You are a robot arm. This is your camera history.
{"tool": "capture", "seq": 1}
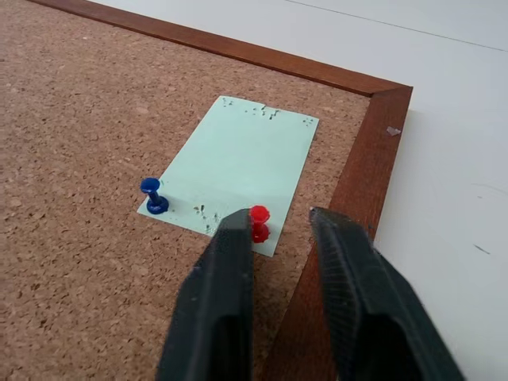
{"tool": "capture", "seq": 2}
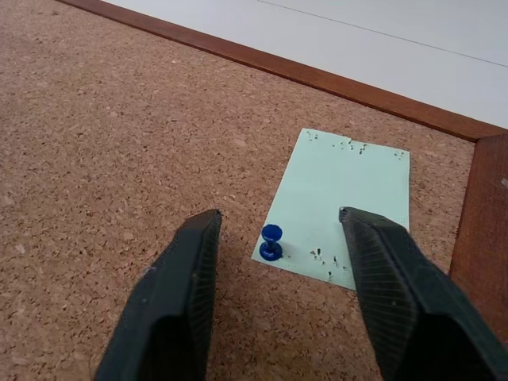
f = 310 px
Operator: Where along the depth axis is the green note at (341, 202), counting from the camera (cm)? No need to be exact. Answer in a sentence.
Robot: Seen from the camera, the green note at (341, 202) lies at a depth of 12 centimeters.
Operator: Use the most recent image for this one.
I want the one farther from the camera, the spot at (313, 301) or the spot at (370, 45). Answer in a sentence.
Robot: Seen from the camera, of the spot at (313, 301) and the spot at (370, 45) the further one is the spot at (370, 45).
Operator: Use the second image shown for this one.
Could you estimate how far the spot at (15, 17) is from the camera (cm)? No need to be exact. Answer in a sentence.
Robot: The depth of the spot at (15, 17) is 22 centimeters.
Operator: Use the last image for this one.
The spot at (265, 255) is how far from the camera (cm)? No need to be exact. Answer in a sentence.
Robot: The distance between the lens and the spot at (265, 255) is 10 centimeters.
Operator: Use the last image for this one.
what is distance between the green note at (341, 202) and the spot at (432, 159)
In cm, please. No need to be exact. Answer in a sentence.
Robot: The segment joining the green note at (341, 202) and the spot at (432, 159) has a length of 5 centimeters.
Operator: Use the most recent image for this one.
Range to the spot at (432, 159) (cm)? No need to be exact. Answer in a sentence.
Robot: From where the picture was taken, the spot at (432, 159) is about 14 centimeters away.
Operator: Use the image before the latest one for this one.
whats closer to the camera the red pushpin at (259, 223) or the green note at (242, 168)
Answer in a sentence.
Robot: Of the red pushpin at (259, 223) and the green note at (242, 168), the lower depth value goes to the red pushpin.
